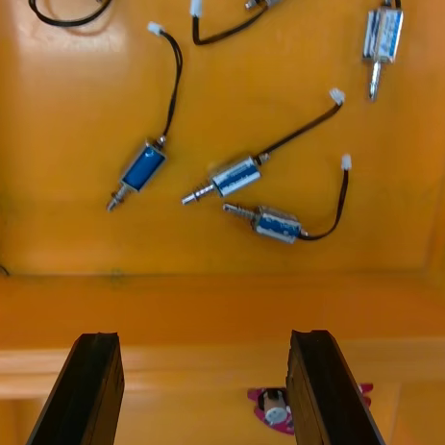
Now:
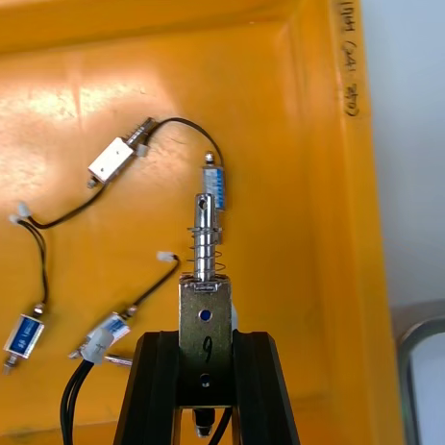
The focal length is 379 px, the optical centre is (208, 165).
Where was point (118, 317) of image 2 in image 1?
[251, 161]
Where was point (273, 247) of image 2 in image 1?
[416, 118]
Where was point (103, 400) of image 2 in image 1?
[205, 252]
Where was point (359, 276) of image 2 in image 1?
out of view
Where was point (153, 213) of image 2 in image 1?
[304, 57]
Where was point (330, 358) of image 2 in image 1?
[436, 239]
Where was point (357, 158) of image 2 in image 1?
out of view
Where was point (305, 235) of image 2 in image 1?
out of view
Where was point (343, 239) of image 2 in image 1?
out of view
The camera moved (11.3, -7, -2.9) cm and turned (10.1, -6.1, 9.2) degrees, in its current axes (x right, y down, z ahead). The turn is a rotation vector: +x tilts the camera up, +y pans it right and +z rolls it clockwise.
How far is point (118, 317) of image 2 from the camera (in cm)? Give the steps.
Same point in image 1: (251, 161)
Lens distortion: small
Without the rotation = (251, 161) rotated by (-10.1, 6.1, -9.2) degrees = (297, 218)
Parallax in x = 297 - 118 = 179 px
Pixels from centre = 297 - 208 = 89 px
Depth = (focal length * move right - pixels from centre * move ahead) / parallax = (379 * 11.3 - 89 * (-2.9)) / 179 = (4282.7 - (-258.1)) / 179 = 4540.8 / 179 = 25.4 cm
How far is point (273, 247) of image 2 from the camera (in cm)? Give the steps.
Same point in image 1: (416, 118)
Lens distortion: small
Without the rotation = (416, 118) rotated by (-10.1, 6.1, -9.2) degrees = (463, 146)
Parallax in x = 463 - 273 = 190 px
Pixels from centre = 463 - 208 = 255 px
Depth = (focal length * move right - pixels from centre * move ahead) / parallax = (379 * 11.3 - 255 * (-2.9)) / 190 = (4282.7 - (-739.5)) / 190 = 5022.2 / 190 = 26.4 cm
